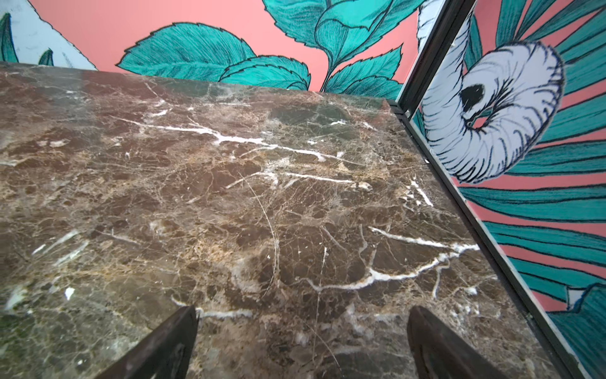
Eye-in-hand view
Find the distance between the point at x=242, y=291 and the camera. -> From where the picture was taken, the point at x=242, y=291 is about 16.6 cm away.
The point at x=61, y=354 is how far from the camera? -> Along the camera's viewing axis, the point at x=61, y=354 is 13.0 cm out.
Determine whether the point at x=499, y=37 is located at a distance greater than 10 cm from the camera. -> yes
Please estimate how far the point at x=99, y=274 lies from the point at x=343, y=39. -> The point at x=343, y=39 lies at a distance from the point at x=99, y=274 of about 43.7 cm.
